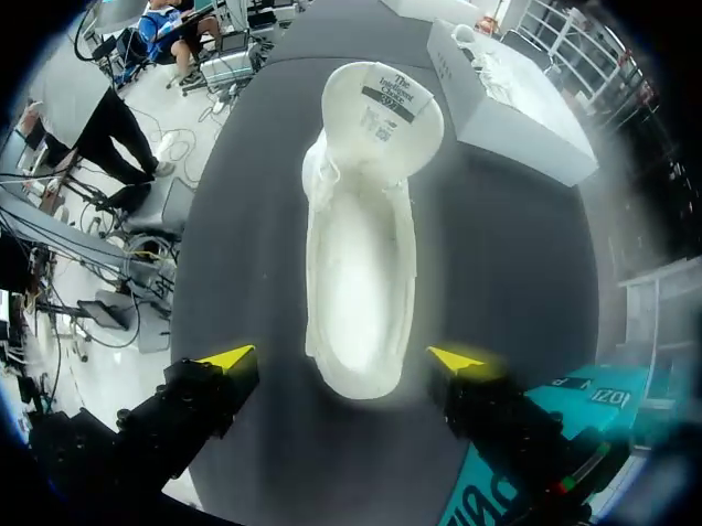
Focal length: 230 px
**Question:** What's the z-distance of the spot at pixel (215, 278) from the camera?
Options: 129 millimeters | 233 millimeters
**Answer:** 233 millimeters

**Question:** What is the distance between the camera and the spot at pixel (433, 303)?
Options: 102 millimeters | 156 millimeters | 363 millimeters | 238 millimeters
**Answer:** 238 millimeters

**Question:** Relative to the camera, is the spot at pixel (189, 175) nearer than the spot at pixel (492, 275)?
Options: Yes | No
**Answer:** No

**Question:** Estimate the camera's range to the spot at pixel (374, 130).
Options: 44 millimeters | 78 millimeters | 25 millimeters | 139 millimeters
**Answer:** 139 millimeters

